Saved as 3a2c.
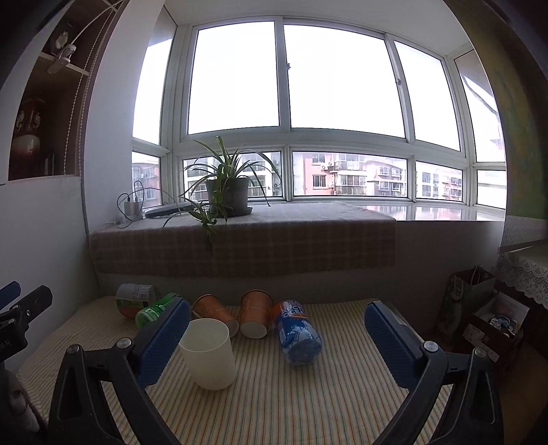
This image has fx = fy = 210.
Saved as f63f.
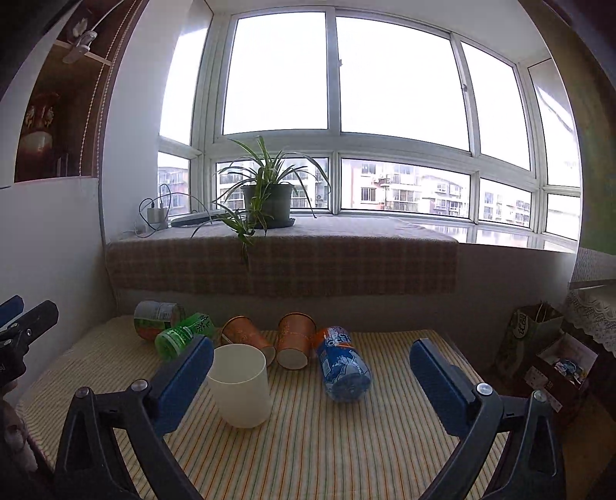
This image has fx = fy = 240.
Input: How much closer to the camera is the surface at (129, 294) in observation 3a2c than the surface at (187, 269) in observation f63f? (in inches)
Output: 4.7 in
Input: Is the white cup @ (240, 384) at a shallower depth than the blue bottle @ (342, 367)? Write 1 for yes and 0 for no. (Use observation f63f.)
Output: 1
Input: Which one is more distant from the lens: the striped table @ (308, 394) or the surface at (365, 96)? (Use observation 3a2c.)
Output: The surface at (365, 96)
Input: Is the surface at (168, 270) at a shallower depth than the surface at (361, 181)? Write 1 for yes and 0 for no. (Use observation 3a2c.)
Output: 1
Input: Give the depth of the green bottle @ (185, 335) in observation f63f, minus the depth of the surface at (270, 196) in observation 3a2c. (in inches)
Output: -37.7 in
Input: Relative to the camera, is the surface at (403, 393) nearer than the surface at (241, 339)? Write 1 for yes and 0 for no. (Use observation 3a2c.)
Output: 1
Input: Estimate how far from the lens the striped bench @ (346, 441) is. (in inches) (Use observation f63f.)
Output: 9.2 in
